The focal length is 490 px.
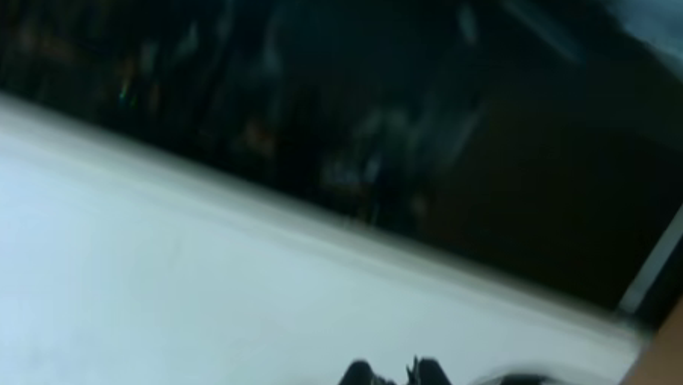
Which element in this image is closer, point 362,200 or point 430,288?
point 430,288

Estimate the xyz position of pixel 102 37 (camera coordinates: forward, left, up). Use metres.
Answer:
(0.904, 0.408, 0.266)

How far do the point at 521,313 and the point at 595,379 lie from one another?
29.3 centimetres

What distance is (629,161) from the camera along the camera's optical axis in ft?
3.058

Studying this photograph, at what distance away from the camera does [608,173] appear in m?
0.935

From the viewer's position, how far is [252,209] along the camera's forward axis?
0.578 m

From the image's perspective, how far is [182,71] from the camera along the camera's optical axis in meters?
0.928

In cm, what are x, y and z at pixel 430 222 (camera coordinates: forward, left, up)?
(95.0, -17.6, -5.8)

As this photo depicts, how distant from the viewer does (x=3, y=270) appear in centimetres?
50.4

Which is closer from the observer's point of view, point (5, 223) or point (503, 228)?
point (5, 223)

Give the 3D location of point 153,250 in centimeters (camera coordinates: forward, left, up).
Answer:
(54.2, 19.7, -6.2)

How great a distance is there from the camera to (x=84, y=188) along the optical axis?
501mm

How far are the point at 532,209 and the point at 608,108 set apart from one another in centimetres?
25.1

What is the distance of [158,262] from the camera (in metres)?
0.549

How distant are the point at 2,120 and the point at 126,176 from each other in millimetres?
108

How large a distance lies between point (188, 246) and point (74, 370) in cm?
18.4

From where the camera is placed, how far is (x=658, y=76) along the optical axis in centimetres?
92.5

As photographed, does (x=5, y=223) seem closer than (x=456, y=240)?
Yes

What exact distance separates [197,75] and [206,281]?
488 mm

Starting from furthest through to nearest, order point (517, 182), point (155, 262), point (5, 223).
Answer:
point (517, 182)
point (155, 262)
point (5, 223)

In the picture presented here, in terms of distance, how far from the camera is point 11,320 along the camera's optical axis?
1.712 feet

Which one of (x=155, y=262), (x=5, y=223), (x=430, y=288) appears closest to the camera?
(x=5, y=223)

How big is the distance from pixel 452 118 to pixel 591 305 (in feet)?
1.571
